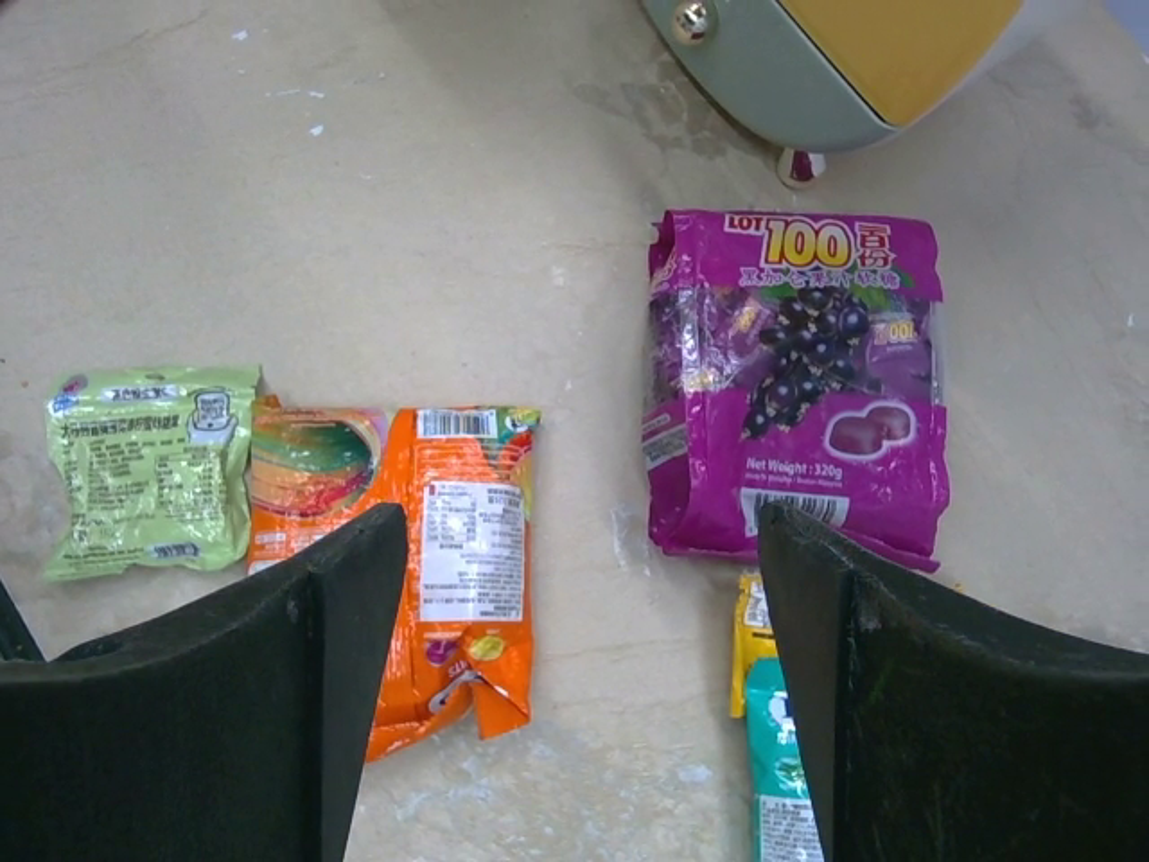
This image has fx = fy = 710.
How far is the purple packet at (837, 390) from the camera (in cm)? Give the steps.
Physical span ~ 13.0 cm
Edge pixels: (652, 383), (941, 395)
Span in the image = sqrt((941 - 652)**2 + (395 - 383)**2) = 289 px
Depth = focal length * physical span / span in the image = 710 * 13.0 / 289 = 31.9 cm
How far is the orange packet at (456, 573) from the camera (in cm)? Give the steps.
Physical span ~ 13.7 cm
Edge pixels: (449, 723), (465, 409)
Span in the image = sqrt((465 - 449)**2 + (723 - 409)**2) = 314 px
Depth = focal length * physical span / span in the image = 710 * 13.7 / 314 = 31.0 cm
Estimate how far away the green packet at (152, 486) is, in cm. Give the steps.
Physical span ~ 9.1 cm
Edge pixels: (152, 369), (152, 564)
Span in the image = 564 - 369 = 195 px
Depth = focal length * physical span / span in the image = 710 * 9.1 / 195 = 33.1 cm
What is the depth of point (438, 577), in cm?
29.5
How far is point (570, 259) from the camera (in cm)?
37.3
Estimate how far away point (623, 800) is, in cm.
31.8
